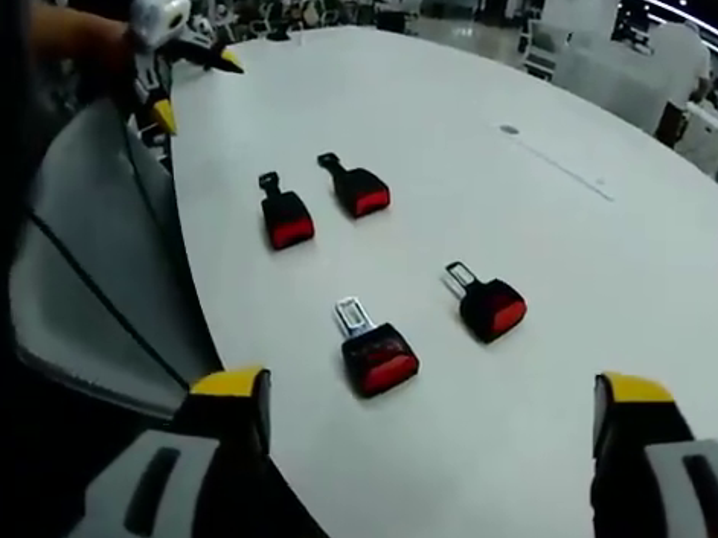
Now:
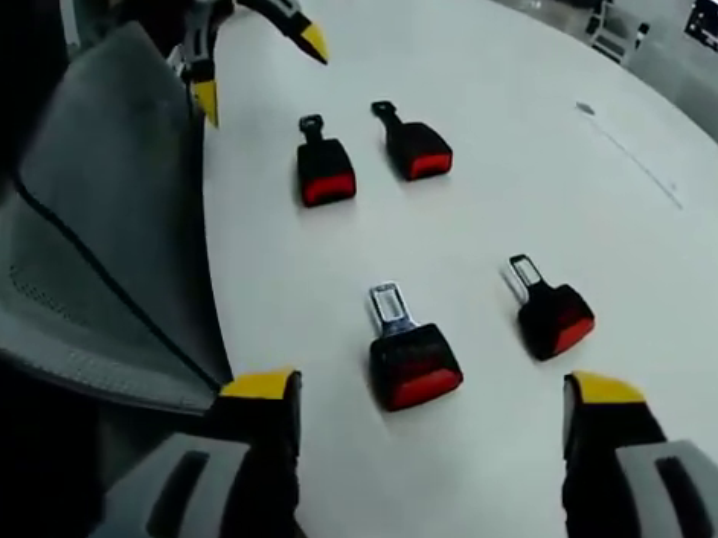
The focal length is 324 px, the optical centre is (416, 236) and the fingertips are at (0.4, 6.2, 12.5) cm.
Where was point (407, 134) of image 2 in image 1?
[351, 180]
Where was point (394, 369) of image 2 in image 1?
[362, 363]
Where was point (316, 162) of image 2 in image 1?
[278, 213]
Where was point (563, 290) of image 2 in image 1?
[494, 284]
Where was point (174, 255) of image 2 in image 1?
[170, 297]
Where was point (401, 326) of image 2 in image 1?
[363, 330]
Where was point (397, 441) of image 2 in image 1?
[372, 422]
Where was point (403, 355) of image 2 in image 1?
[368, 351]
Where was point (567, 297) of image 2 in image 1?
[499, 289]
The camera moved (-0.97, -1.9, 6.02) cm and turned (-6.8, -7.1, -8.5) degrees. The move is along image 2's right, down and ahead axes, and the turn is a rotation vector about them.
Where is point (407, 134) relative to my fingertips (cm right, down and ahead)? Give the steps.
Same point in image 1: (351, 180)
Lens distortion: small
With the camera's turn undone = (351, 180) rotated by (6.8, 7.1, 8.5) degrees = (402, 134)
Disparity in x = 402 - 407 = -5 px, too small to triangulate
Depth: about 32.1 cm
Right of the camera: about -0.9 cm
Down from the camera: about -10.4 cm
From the fingertips = (right, down, depth) - fingertips = (-0.9, -10.4, 32.1) - (0.4, 6.2, 12.5) = (-1.3, -16.6, 19.6) cm
Between the fingers? no
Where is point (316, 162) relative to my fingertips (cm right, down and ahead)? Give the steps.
Same point in image 1: (278, 213)
Lens distortion: too large to triangulate
Depth: about 27.5 cm
Right of the camera: about -8.9 cm
Down from the camera: about -6.6 cm
From the fingertips = (right, down, depth) - fingertips = (-8.9, -6.6, 27.5) - (0.4, 6.2, 12.5) = (-9.3, -12.8, 15.0) cm
Between the fingers? no
